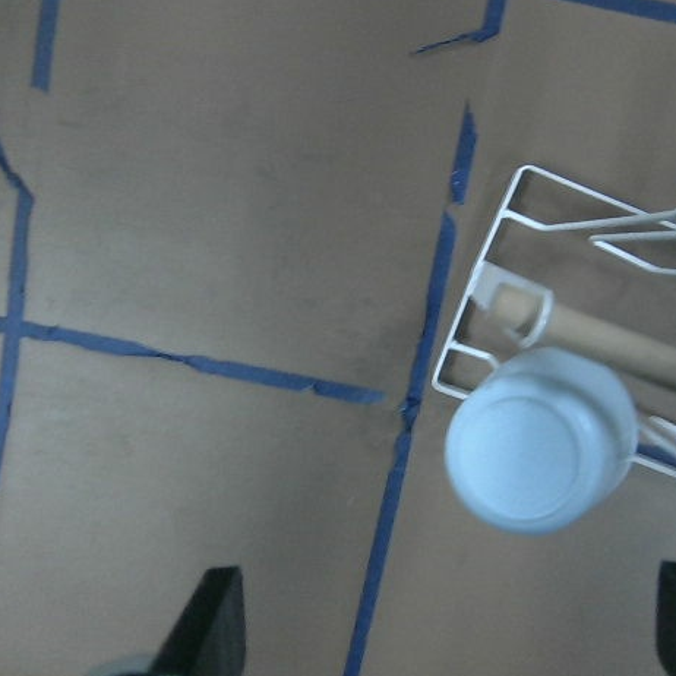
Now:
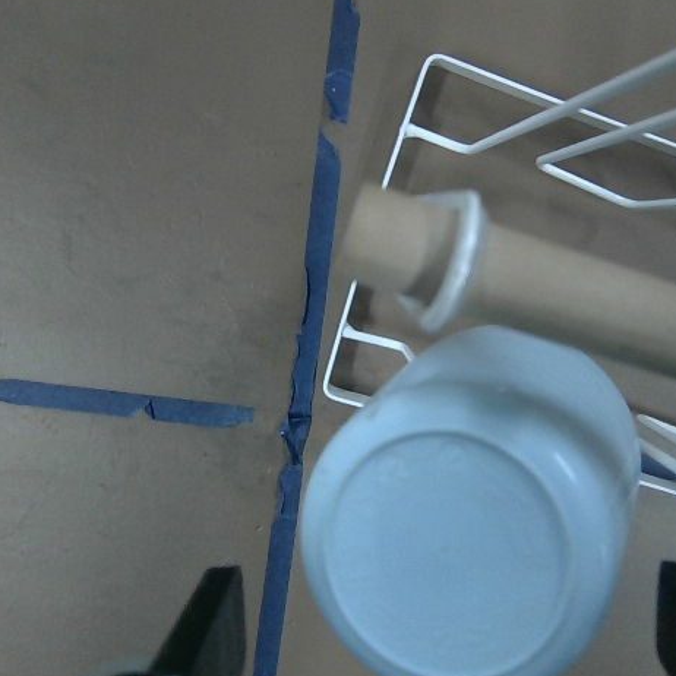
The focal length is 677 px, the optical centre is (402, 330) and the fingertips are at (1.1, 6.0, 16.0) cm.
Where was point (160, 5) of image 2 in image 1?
[348, 124]
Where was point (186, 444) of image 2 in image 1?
[336, 413]
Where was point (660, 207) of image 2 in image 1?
[675, 274]
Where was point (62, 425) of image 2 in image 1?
[257, 393]
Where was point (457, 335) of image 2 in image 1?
[534, 351]
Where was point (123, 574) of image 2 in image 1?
[284, 497]
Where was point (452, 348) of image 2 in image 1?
[530, 357]
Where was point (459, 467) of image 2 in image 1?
[531, 415]
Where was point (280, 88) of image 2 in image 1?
[421, 180]
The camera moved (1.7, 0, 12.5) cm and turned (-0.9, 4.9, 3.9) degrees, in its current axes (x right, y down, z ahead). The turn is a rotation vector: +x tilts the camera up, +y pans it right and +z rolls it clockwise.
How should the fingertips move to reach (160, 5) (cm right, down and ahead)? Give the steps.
Same point in image 1: (348, 124)
Lens distortion: small
With the camera's turn undone = (348, 124) rotated by (0.9, -4.9, -3.9) degrees = (274, 116)
Shift in x = 274 - 160 = 114 px
Pixels from centre = 274 - 402 = -128 px
Depth = (focal length * move right - pixels from centre * move ahead) / shift = (677 * 1.7 - (-128) * 12.5) / 114 = (1150.9 - (-1600)) / 114 = 2750.9 / 114 = 24.1 cm
Right of the camera = (x - centre x) * depth / focal length = (160 - 402) * 24.1 / 677 = -8.6 cm
Down from the camera = (y - centre y) * depth / focal length = (5 - 330) * 24.1 / 677 = -11.6 cm
From the fingertips = (right, down, depth) - fingertips = (-8.6, -11.6, 24.1) - (1.1, 6.0, 16.0) = (-9.7, -17.6, 8.1) cm
If I closed now, would that point be between the fingertips? no
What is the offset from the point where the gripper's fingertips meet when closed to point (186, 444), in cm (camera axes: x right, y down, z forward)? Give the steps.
Same point in image 1: (336, 413)
Lens distortion: small
With the camera's turn undone = (336, 413) rotated by (0.9, -4.9, -3.9) degrees = (283, 409)
Shift in x = 283 - 186 = 97 px
Pixels from centre = 283 - 402 = -119 px
Depth = (focal length * move right - pixels from centre * move ahead) / shift = (677 * 1.7 - (-119) * 12.5) / 97 = (1150.9 - (-1487.5)) / 97 = 2638.4 / 97 = 27.2 cm
Right of the camera = (x - centre x) * depth / focal length = (186 - 402) * 27.2 / 677 = -8.7 cm
Down from the camera = (y - centre y) * depth / focal length = (444 - 330) * 27.2 / 677 = 4.6 cm
From the fingertips = (right, down, depth) - fingertips = (-8.7, 4.6, 27.2) - (1.1, 6.0, 16.0) = (-9.8, -1.4, 11.2) cm
If I closed now, would that point be between the fingertips? no
